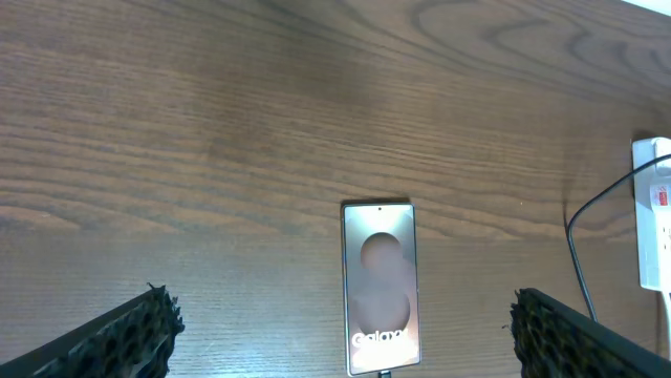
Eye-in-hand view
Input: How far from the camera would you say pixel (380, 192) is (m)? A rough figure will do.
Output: The camera is separated from pixel (380, 192) by 0.35m.
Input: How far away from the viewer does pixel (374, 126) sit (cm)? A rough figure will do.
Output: The depth of pixel (374, 126) is 35cm.
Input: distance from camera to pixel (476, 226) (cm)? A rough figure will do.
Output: Measured from the camera, pixel (476, 226) is 38cm away.
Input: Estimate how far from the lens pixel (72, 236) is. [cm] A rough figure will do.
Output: The camera sees pixel (72, 236) at a depth of 27cm.
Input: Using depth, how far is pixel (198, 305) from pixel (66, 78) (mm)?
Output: The straight-line distance between pixel (198, 305) and pixel (66, 78) is 214mm.
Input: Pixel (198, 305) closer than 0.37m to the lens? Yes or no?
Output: yes
